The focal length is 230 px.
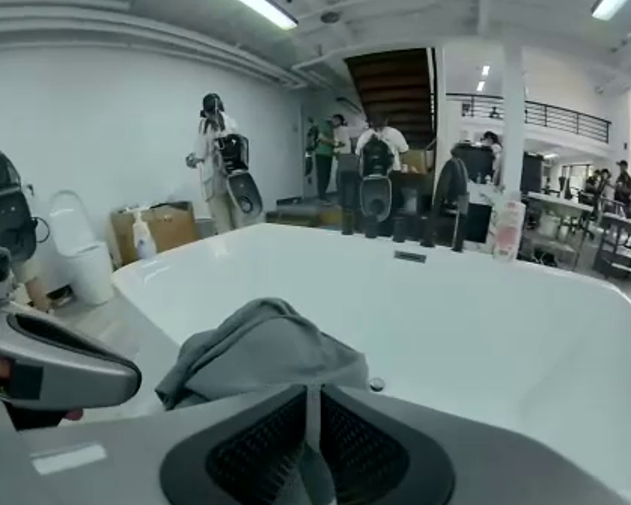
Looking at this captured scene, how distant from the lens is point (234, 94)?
9.268 ft

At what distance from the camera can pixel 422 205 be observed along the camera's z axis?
8.829 feet

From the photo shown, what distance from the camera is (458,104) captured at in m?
2.985

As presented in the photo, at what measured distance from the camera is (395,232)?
76.0cm

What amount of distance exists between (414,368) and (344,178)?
2.397m

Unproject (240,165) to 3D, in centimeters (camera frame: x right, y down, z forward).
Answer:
(-66.1, -78.0, 192.3)

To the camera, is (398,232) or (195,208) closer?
(398,232)

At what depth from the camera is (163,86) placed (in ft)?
6.532

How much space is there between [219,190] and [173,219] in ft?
1.493

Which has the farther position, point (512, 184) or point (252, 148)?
point (252, 148)

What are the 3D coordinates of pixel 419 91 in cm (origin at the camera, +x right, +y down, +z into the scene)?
(160.2, -255.7, 304.0)

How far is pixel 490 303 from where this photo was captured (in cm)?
58.9

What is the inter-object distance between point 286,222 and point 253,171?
956 millimetres

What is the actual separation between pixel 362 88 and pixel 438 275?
3835 millimetres

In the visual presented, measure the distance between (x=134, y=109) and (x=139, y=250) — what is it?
7.530 ft

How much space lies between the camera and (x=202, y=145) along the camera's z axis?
1.790 meters

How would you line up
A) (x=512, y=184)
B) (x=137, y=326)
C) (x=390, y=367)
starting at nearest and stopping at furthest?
1. (x=137, y=326)
2. (x=390, y=367)
3. (x=512, y=184)

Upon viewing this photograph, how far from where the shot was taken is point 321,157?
3532mm

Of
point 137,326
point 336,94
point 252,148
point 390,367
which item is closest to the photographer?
point 137,326

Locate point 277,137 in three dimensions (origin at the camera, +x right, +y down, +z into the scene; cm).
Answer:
(-64.3, -197.9, 373.4)

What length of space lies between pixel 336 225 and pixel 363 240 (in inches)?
98.72

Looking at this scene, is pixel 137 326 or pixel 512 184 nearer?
pixel 137 326

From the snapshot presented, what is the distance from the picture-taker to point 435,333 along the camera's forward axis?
674mm
